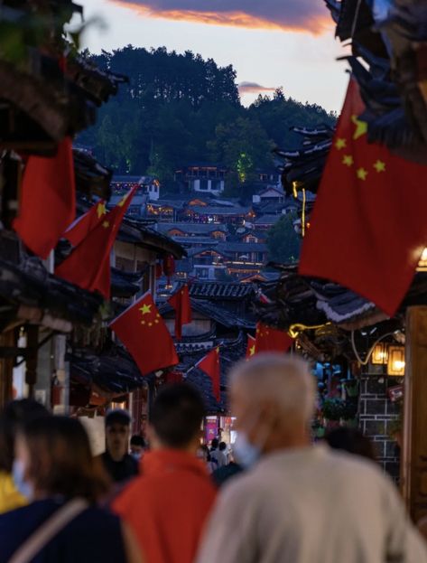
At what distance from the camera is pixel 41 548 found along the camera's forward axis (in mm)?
6262

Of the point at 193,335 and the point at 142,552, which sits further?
the point at 193,335

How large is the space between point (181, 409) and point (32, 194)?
818 centimetres

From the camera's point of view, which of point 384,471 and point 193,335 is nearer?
point 384,471

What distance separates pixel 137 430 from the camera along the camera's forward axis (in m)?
49.9

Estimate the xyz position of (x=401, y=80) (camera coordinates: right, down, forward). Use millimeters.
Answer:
(1259, -1344, 11023)

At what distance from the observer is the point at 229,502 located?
5637 mm

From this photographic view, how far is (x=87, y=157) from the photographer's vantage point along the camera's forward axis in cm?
2383

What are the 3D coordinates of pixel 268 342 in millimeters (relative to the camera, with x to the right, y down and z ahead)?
(1382, 1518, 41250)

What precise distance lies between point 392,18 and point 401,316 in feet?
34.7

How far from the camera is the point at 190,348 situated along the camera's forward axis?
247 ft

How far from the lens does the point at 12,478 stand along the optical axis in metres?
8.69

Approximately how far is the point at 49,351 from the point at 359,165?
12.7 meters

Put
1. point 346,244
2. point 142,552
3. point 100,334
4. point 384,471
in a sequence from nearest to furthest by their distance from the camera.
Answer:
point 142,552 → point 346,244 → point 384,471 → point 100,334

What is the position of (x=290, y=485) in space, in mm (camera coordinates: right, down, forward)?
(264, 702, 5660)

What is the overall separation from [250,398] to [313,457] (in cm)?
31

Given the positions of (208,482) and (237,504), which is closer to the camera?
(237,504)

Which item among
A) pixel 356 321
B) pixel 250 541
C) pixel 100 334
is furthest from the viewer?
pixel 100 334

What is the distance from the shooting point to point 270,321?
3600 centimetres

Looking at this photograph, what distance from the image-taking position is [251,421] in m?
5.88

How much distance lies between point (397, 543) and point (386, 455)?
68.4ft

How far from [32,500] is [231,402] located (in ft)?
3.26

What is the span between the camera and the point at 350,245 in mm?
13906
